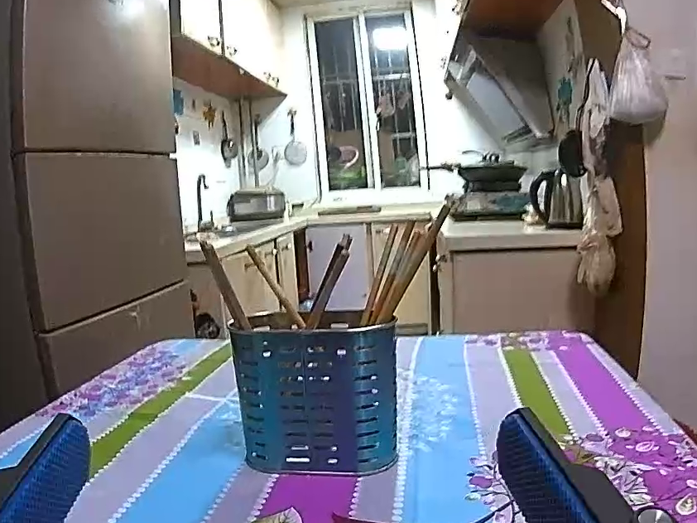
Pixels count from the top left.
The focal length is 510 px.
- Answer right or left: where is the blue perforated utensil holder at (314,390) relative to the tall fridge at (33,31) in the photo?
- right
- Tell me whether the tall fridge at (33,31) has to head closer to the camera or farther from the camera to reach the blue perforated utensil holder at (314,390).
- closer
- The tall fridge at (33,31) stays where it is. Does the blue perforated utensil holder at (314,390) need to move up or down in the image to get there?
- up
